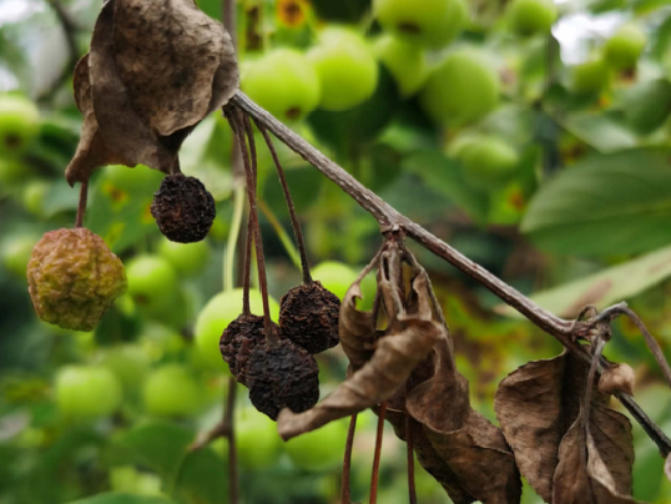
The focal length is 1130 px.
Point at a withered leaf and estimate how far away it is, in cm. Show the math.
Location: (111, 114)
Edges: (104, 6), (124, 164)
Span in the image = sqrt((124 - 104)**2 + (164 - 6)**2) = 159 px
Physical span ~ 2.3 cm
Distance from the camera = focal length * physical span / span in the image = 1130 * 2.3 / 159 = 16.3 cm
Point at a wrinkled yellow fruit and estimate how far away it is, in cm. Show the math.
Location: (74, 278)
Edges: (64, 230), (85, 329)
Span in the image = sqrt((85 - 64)**2 + (329 - 230)**2) = 101 px
Physical span ~ 1.6 cm
Distance from the camera = focal length * physical span / span in the image = 1130 * 1.6 / 101 = 17.9 cm
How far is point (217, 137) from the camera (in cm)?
28.7
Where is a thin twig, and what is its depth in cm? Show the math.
Location: (289, 206)
Edges: (256, 122), (311, 282)
Span in the image = sqrt((311 - 256)**2 + (282 - 122)**2) = 169 px
Physical span ~ 2.6 cm
Distance from the camera = focal length * physical span / span in the image = 1130 * 2.6 / 169 = 17.4 cm
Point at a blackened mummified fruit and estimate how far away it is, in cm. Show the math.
Location: (282, 378)
Edges: (257, 346), (307, 409)
Span in the image = sqrt((307 - 257)**2 + (409 - 346)**2) = 80 px
Physical span ~ 1.1 cm
Distance from the camera = focal length * physical span / span in the image = 1130 * 1.1 / 80 = 15.5 cm
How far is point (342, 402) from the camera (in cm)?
14.6
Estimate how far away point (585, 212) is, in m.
0.315
